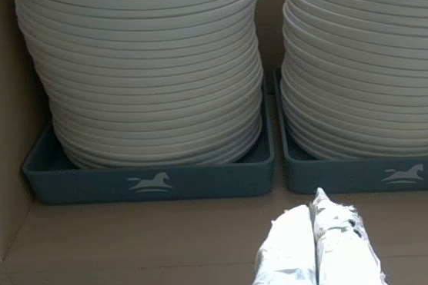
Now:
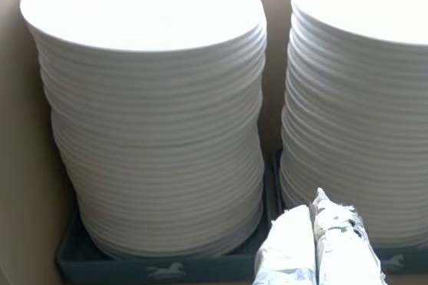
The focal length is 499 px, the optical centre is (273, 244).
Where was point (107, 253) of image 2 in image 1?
[79, 164]
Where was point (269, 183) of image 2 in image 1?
[269, 100]
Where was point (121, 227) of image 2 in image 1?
[96, 128]
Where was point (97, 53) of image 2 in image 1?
out of view
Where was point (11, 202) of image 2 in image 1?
out of view
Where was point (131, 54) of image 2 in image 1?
out of view
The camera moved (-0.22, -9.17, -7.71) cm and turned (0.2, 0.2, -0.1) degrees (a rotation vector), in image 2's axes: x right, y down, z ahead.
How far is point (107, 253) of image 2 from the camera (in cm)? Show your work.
Match in image 1: (79, 164)
Lens distortion: small
Without the rotation = (79, 164) rotated by (-0.2, -0.2, 0.1) degrees = (77, 165)
Disparity in y = 165 - 253 = -88 px
Pixels from centre = 165 - 244 = -79 px
Depth = (focal length · move down - pixels from centre · move ahead) / disparity = (499 · (-9.17) - (-79) · (-7.71)) / (-88) = (-4575.83 - 609.09) / (-88) = -5184.92 / (-88) = 58.9 cm
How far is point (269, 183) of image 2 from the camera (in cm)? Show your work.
Match in image 1: (269, 100)
Lens distortion: small
Without the rotation = (269, 100) rotated by (-0.2, -0.2, 0.1) degrees = (268, 102)
Disparity in y = 102 - 183 = -81 px
Pixels from centre = 102 - 244 = -142 px
Depth = (focal length · move down - pixels from centre · move ahead) / disparity = (499 · (-9.17) - (-142) · (-7.71)) / (-81) = (-4575.83 - 1094.82) / (-81) = -5670.65 / (-81) = 70.0 cm
